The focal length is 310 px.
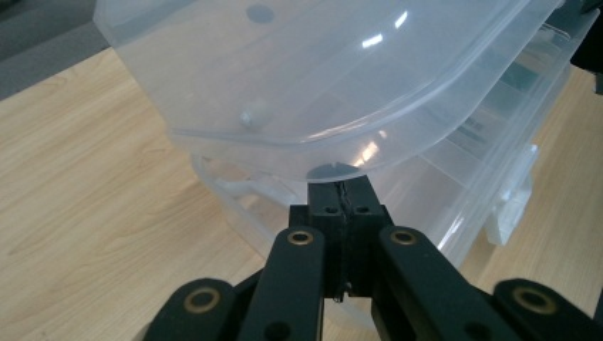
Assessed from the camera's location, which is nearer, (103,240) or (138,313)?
(138,313)

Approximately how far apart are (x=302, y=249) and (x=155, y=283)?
24.2 cm

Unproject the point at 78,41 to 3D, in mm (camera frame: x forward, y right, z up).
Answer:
(1227, -893, 517)

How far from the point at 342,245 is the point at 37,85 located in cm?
44.4

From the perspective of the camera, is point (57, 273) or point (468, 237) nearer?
point (57, 273)

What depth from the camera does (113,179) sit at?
30.8 centimetres

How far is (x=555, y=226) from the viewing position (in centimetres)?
30.8

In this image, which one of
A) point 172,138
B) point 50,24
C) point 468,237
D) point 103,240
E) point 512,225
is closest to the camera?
point 512,225

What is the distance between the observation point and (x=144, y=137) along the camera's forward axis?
1.103 ft

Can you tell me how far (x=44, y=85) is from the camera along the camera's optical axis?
0.363 m

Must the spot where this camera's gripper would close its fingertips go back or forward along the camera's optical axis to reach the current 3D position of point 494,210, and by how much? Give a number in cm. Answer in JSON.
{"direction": "forward", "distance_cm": 11.7}

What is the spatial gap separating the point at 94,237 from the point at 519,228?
40.7cm

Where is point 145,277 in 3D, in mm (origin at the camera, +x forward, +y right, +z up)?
(264, -134, -92)

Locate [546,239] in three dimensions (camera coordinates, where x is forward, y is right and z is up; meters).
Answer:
(0.300, 0.240, -0.067)

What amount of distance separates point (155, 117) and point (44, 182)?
0.123m

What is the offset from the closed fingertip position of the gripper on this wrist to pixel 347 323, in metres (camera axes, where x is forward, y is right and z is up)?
(0.142, 0.029, -0.120)

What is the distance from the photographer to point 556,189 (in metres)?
0.331

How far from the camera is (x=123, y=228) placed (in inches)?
11.19

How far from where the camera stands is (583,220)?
31.3cm

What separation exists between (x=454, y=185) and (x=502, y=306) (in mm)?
307

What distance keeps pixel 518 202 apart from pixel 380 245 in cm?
24.9

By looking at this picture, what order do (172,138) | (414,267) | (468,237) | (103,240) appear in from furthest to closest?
(172,138) > (468,237) > (103,240) > (414,267)

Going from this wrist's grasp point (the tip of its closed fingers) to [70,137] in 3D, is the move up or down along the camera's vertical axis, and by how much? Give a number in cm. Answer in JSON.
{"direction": "up", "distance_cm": 4.4}

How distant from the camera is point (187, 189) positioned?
0.308 meters

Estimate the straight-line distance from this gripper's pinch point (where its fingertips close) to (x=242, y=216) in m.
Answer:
0.187

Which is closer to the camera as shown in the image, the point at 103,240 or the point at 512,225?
the point at 512,225

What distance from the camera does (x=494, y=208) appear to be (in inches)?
8.97
